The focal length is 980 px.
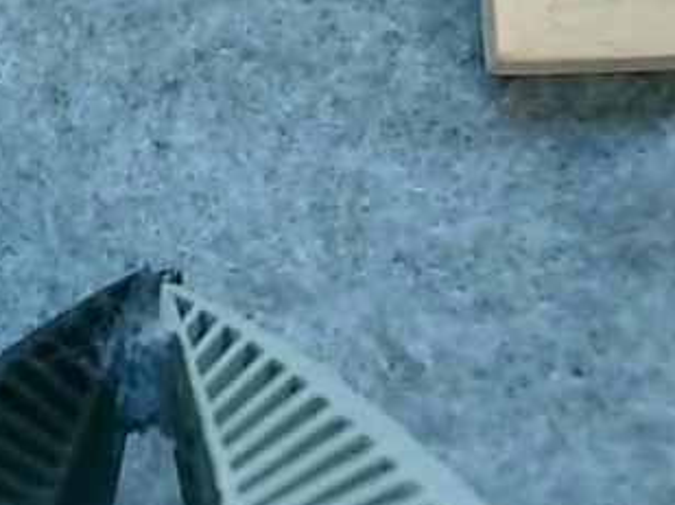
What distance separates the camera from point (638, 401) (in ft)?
0.452

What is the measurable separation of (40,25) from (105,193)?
2.6 cm

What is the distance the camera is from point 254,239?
0.444 feet

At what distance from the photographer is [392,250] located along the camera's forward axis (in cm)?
13.6

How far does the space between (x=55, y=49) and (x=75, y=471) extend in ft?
0.212

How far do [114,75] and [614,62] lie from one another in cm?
6.7

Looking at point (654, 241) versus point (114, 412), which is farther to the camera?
point (654, 241)

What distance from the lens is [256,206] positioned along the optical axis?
0.135 m

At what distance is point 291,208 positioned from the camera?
0.445ft

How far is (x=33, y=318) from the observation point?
0.438ft

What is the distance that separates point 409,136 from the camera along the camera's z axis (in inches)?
5.38

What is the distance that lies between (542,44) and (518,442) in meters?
0.052

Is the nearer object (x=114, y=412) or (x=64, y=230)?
(x=114, y=412)

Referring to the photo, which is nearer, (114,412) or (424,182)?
(114,412)

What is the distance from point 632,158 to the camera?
13.8 cm

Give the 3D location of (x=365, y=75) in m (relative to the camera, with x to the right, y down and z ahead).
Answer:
(0.004, -0.024, 0.137)

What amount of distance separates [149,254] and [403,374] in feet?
0.123

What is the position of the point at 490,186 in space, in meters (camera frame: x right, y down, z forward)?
(0.020, -0.009, 0.137)

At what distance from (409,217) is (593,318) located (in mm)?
27

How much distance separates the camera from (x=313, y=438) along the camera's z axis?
9.7cm

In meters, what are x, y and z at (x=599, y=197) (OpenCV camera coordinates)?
(0.034, -0.008, 0.138)
